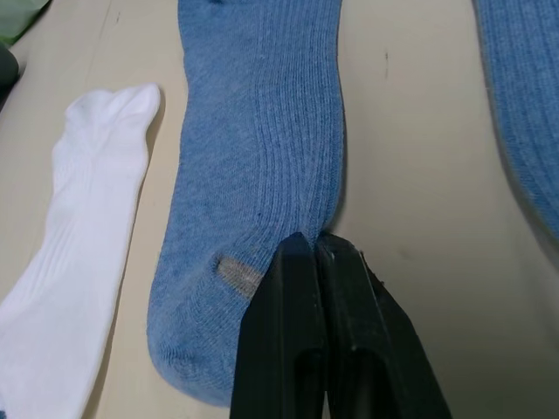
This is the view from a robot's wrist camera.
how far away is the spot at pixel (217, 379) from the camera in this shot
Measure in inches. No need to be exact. 4 in
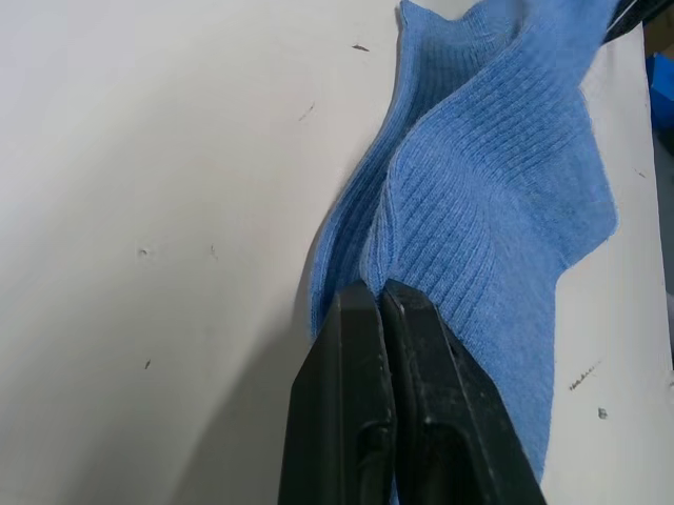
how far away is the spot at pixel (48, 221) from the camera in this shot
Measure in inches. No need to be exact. 4 in
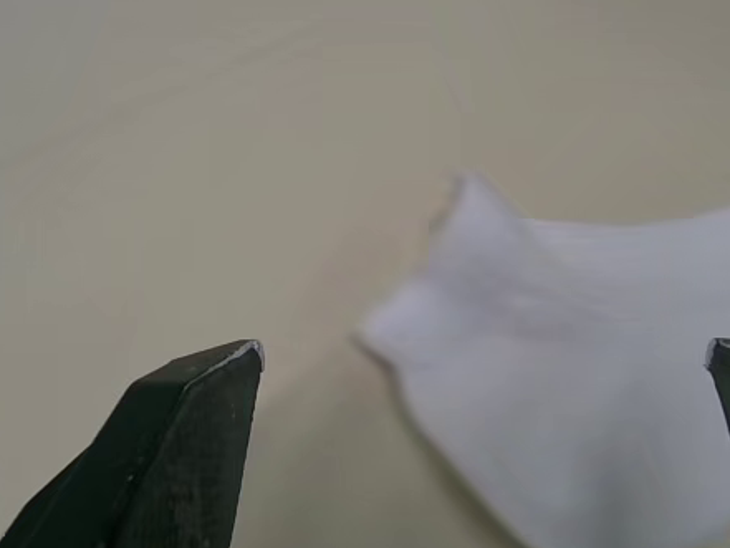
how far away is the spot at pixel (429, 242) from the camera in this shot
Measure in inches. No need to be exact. 7 in
